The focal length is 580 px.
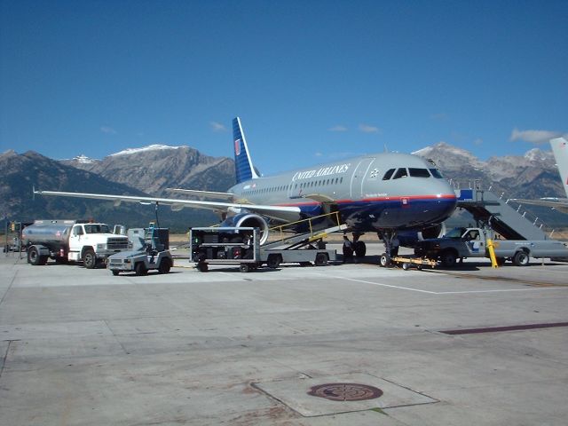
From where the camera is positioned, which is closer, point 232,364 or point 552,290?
point 232,364

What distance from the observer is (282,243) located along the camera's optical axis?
2616cm

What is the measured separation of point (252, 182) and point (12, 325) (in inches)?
1052

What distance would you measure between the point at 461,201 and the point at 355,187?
6705 millimetres

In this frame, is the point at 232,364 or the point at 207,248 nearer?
the point at 232,364

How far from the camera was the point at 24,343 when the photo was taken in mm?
9289

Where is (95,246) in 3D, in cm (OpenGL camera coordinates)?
(-829, -146, -2564)

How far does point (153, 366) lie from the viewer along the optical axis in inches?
304

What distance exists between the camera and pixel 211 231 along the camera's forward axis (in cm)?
2339

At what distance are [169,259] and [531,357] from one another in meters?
16.3

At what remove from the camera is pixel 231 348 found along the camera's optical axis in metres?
8.90

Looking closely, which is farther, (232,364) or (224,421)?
(232,364)

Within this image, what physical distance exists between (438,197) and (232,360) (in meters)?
15.0

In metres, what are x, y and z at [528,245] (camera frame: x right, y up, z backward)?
(11.10, -1.47, -26.47)

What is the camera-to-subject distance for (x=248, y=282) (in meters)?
18.8

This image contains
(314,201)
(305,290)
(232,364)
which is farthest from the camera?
(314,201)

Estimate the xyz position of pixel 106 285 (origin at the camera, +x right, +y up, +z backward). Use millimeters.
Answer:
(-5468, -2223, -17922)

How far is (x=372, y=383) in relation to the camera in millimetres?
6824

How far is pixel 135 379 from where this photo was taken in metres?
7.04

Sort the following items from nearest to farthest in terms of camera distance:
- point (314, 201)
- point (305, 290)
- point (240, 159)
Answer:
point (305, 290), point (314, 201), point (240, 159)

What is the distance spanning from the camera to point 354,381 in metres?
6.94

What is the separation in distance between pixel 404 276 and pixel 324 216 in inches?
256

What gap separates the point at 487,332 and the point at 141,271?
14.4 meters
